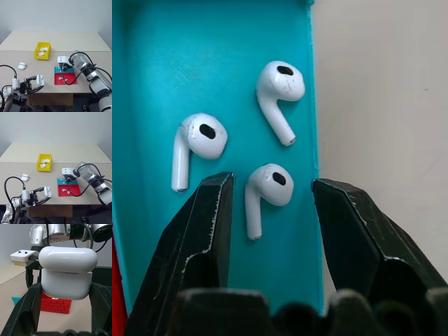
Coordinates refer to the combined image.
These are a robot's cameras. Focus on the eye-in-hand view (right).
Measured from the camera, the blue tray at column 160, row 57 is 3.9 inches away.
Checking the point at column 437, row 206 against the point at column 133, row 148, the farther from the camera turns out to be the point at column 437, row 206.
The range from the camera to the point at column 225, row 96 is 4.1 inches.
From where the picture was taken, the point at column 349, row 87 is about 4.6 inches away.
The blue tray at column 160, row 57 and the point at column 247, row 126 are 1.6 inches apart.
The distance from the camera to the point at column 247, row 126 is 4.2 inches.
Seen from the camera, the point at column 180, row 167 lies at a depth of 3.9 inches.
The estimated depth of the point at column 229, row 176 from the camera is 3.9 inches.
